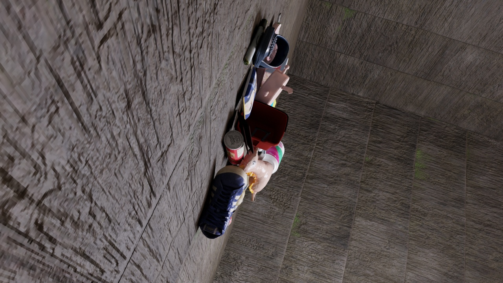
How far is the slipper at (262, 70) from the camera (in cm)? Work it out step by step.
Opposite edges: (281, 24), (256, 92)
True size parallel to the image plane: about 23.2 cm
Size in the image = sqrt((281 - 256)^2 + (92 - 24)^2) = 72 px
Focal length: about 360 px
Distance from the camera = focal length * true size / size in the image = 360 * 23.2 / 72 = 116.0 cm
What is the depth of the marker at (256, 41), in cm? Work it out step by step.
Opposite edges: (264, 18), (246, 65)
True size parallel to the image plane: about 12.0 cm
Size in the image = sqrt((264 - 246)^2 + (65 - 18)^2) = 50 px
Distance from the camera = focal length * true size / size in the image = 360 * 12.0 / 50 = 86.4 cm
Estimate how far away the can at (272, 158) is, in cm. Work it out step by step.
Opposite edges: (283, 144), (271, 173)
True size parallel to the image plane: about 12.0 cm
Size in the image = sqrt((283 - 271)^2 + (173 - 144)^2) = 31 px
Distance from the camera = focal length * true size / size in the image = 360 * 12.0 / 31 = 139.4 cm
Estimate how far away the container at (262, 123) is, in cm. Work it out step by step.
Opposite edges: (235, 126), (287, 126)
True size parallel to the image plane: about 15.5 cm
Size in the image = 287 - 235 = 52 px
Distance from the camera = focal length * true size / size in the image = 360 * 15.5 / 52 = 107.3 cm
